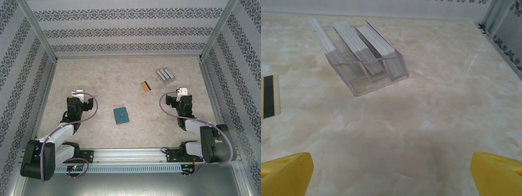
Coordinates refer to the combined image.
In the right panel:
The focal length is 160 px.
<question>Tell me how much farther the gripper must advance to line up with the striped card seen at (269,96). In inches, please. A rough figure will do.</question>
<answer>5 in</answer>
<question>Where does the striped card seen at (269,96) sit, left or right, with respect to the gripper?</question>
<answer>left</answer>
